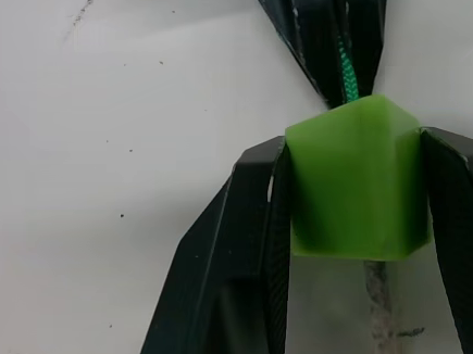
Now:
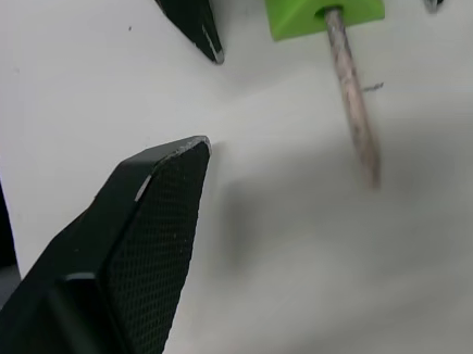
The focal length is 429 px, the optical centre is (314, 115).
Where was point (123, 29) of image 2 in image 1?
[113, 210]
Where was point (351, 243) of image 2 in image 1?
out of view
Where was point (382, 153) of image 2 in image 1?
out of view
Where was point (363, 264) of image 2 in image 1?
out of view
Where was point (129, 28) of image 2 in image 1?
[121, 210]
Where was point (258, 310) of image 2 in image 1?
out of view
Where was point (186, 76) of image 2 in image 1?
hidden
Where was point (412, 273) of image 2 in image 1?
out of view
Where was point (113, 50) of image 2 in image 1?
[98, 236]
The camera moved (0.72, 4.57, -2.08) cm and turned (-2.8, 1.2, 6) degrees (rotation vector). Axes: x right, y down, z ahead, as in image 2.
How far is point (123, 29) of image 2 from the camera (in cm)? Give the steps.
In image 1: (113, 210)
Lens distortion: small
Corrected for the turn = (113, 210) rotated by (2.8, -1.2, -6) degrees = (114, 210)
Disparity in y = 210 - 29 = 181 px
Pixels from centre = 210 - 115 = 95 px
Depth = (focal length * move down - pixels from centre * move ahead) / disparity = (429 * 4.57 - 95 * (-2.08)) / 181 = (1960.53 - (-197.6)) / 181 = 2158.13 / 181 = 11.9 cm
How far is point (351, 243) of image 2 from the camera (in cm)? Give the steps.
In image 1: out of view, so can't triangulate
Depth ~ 10.5 cm
